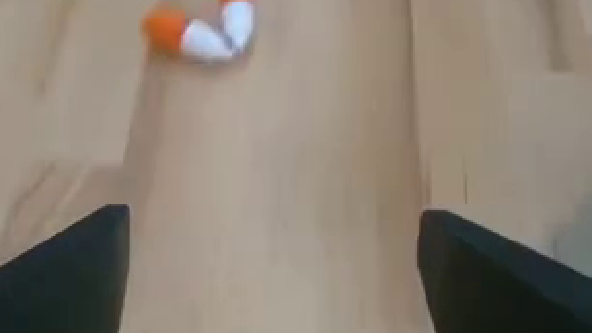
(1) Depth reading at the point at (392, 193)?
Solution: Approximately 30 centimetres.
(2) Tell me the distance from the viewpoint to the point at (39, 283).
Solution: Maybe 7 centimetres.
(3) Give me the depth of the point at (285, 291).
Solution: It's roughly 27 centimetres from the lens.
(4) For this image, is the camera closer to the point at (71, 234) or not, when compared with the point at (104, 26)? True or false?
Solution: True.
